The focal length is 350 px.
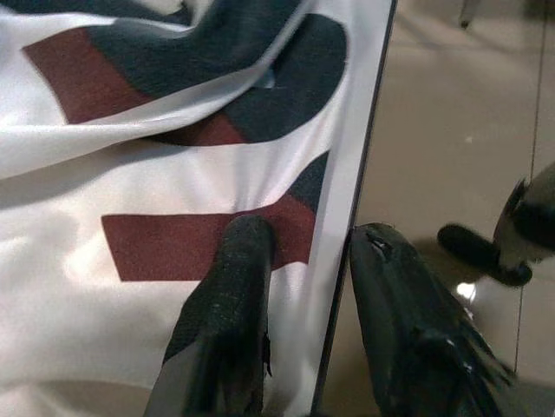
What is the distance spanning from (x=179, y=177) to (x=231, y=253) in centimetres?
4.9

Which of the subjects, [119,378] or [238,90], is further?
[238,90]

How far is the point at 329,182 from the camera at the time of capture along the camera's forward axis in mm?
108

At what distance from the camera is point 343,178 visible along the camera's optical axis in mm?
107

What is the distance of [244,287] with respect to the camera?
68 millimetres

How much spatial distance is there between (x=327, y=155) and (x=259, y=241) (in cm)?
4.4

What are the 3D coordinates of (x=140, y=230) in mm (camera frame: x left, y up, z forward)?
(42, -7, 107)

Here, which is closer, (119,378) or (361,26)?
(119,378)

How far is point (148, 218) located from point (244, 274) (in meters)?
0.052

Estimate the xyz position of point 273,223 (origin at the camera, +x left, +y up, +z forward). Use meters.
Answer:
(0.002, -0.004, 0.105)

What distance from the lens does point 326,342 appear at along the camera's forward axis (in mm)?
90

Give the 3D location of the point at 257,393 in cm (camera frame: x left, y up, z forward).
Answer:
(0.5, -3.9, 7.4)

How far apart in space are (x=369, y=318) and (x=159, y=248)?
0.064 m

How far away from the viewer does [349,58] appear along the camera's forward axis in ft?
0.407

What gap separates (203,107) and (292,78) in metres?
0.033

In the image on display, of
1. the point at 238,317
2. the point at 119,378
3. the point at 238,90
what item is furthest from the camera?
the point at 238,90

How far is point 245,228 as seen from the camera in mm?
85

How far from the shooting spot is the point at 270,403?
9.0 cm

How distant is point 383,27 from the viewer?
0.394 feet

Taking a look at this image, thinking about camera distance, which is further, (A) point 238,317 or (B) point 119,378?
(B) point 119,378

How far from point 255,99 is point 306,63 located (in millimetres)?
23

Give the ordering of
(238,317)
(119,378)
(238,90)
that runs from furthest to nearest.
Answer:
(238,90), (119,378), (238,317)

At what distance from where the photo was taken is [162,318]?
0.321 ft
